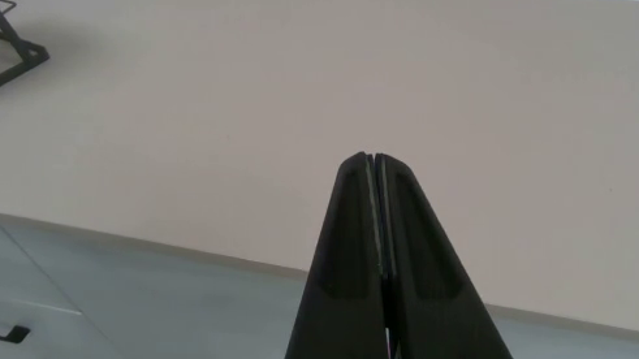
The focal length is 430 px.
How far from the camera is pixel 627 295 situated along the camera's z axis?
1.075 feet

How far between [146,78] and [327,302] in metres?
0.505

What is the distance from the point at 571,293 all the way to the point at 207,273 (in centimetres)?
31.9

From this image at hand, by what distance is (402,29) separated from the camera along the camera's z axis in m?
0.605

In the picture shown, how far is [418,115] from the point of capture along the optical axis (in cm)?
47.6

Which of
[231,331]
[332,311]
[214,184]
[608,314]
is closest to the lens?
[332,311]

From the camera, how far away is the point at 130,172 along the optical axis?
41.5 centimetres

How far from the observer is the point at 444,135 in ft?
1.485

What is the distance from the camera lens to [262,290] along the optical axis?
42.4 centimetres

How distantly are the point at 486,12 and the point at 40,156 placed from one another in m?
0.613

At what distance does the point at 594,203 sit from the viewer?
1.278 feet

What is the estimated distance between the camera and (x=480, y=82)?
20.41 inches

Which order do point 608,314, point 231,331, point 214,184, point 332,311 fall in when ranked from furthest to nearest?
point 231,331
point 214,184
point 608,314
point 332,311

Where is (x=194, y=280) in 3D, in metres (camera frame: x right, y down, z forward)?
(-0.124, 0.101, 0.430)

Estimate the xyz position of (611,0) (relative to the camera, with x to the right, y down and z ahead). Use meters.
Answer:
(0.478, -0.294, 0.671)

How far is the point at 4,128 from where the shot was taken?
452 millimetres

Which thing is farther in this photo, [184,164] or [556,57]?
[556,57]

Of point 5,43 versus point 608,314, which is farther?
point 5,43

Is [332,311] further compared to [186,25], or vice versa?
[186,25]

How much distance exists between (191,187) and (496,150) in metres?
0.309

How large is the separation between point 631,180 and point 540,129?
10.2 cm

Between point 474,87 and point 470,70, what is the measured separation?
0.036 meters

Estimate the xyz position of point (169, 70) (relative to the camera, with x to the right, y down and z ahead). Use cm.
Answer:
(-18.1, -13.2, 52.6)
